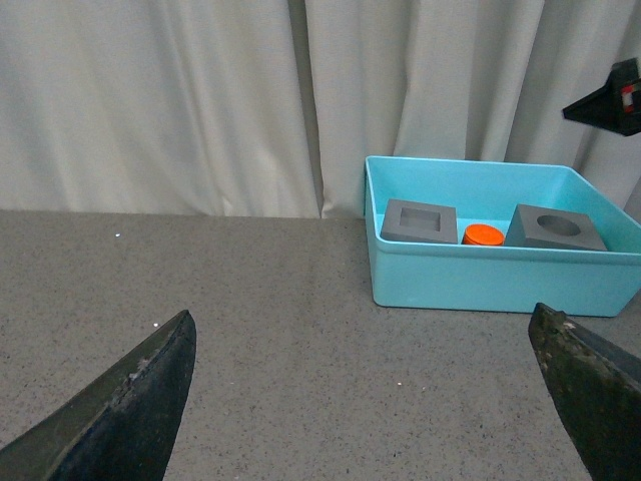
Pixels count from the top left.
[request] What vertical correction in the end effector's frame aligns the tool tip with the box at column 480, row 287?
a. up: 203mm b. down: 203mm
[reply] b.
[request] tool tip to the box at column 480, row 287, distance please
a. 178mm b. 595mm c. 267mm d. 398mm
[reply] d.
